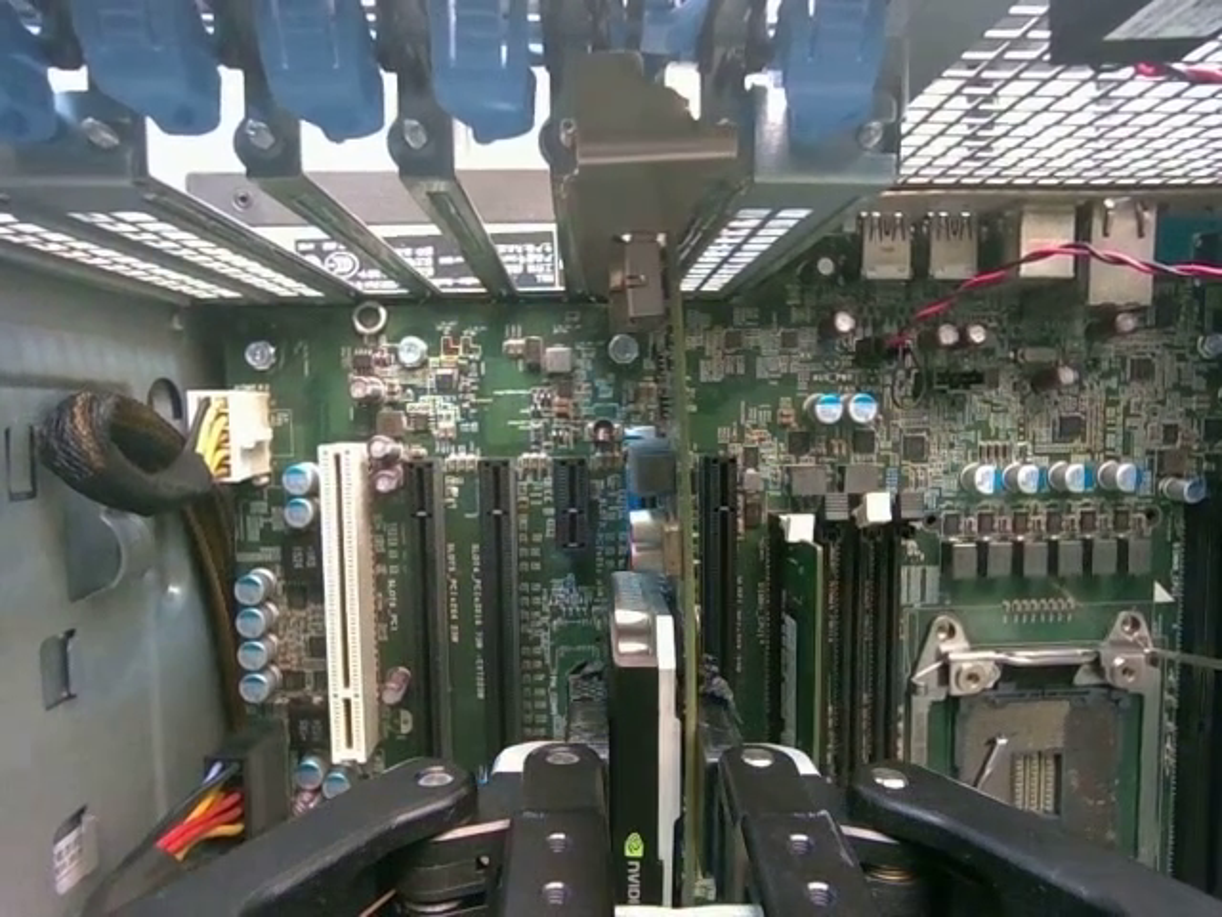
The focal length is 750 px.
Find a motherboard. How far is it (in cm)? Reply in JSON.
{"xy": [940, 520], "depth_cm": 21.6}
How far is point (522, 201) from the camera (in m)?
0.118
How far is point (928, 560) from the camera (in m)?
0.216
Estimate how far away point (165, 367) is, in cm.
19.0
